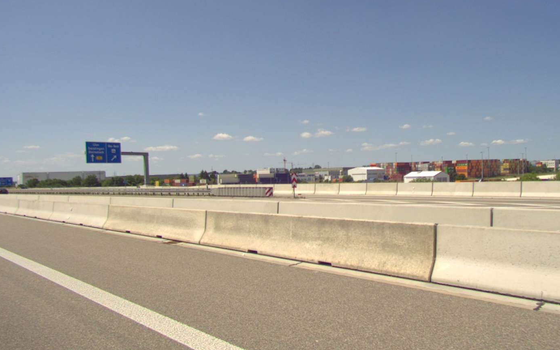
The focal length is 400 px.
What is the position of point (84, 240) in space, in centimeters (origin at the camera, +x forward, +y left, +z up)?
(1189, 547, -179)

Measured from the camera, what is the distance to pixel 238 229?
9.10m

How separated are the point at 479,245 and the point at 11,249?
10.6 m

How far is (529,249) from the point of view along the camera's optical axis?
15.9 feet

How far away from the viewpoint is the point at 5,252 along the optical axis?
9902 millimetres

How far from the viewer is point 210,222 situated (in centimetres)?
992

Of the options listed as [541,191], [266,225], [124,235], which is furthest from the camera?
[541,191]

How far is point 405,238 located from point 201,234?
5582 millimetres

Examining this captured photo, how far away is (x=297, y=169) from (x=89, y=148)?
187ft

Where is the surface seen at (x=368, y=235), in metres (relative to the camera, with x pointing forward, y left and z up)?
(6.58, -1.47, -0.98)

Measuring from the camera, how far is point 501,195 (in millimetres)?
28309

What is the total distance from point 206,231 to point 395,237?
17.2 ft

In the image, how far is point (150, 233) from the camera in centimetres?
1182

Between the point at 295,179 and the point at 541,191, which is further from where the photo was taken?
the point at 295,179

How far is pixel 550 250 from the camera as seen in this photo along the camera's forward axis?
4.66m

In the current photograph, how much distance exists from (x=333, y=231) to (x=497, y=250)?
2801mm

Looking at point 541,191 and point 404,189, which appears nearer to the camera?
point 541,191

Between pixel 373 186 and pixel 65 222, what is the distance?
27.1m

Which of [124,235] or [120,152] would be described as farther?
[120,152]

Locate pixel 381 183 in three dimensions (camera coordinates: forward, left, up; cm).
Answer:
(3867, -992, -80)

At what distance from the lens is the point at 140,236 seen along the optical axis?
12240 millimetres

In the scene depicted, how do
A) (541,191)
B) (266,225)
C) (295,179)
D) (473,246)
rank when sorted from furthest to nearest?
(295,179), (541,191), (266,225), (473,246)

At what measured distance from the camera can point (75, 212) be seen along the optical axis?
1665cm
